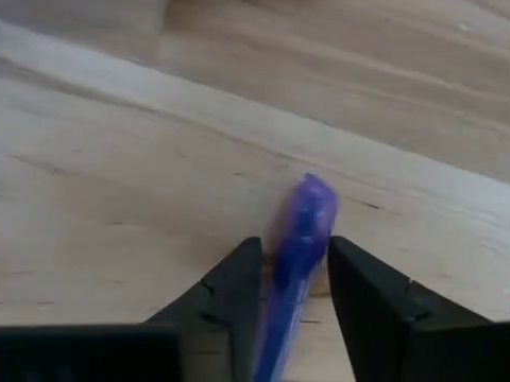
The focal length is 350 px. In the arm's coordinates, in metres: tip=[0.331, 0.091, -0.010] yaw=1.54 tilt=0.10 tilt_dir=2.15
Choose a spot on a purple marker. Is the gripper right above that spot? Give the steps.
Purple marker: at (307, 208)
Going straight down, the gripper lands at: (298, 250)
Error right in the picture ≈ 0.002 m
Error up in the picture ≈ 0.015 m
Picture right, in the arm's axes = (cos(yaw), sin(yaw)) = (cos(1.54), sin(1.54)) = (0.031, 1.000)
Picture up, in the arm's axes = (-sin(yaw), cos(yaw)) = (-1.000, 0.031)
Move = error right × picture right + error up × picture up = 0.002 × (0.031, 1.000) + 0.015 × (-1.000, 0.031) = (-0.015, 0.002) m
Target = tip + move = (0.331, 0.091) + (-0.015, 0.002) = (0.316, 0.093) m
Distance to move = √((-0.015)² + 0.002²) = 0.015 m
Lined up (within 0.02 m)? 0.015 < 0.02, so yes
